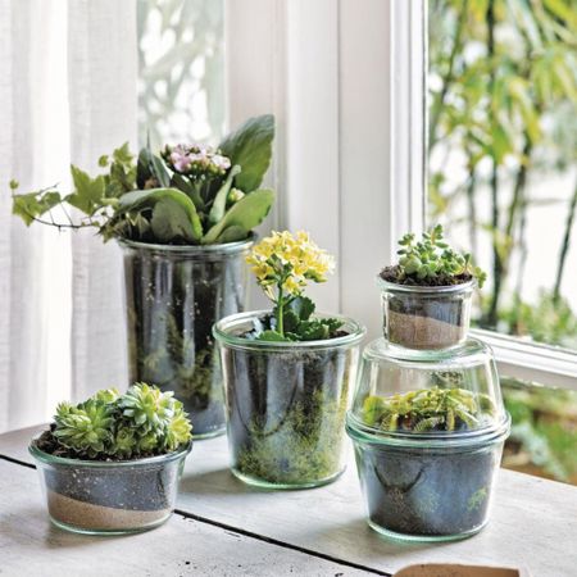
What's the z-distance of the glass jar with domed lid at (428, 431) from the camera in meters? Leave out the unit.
1.33

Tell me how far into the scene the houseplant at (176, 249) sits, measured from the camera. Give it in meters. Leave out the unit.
1.50

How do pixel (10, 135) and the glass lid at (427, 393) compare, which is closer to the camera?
glass lid at (427, 393)

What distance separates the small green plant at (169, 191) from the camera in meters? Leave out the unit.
1.47

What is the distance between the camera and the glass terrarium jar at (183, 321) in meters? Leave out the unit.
1.52

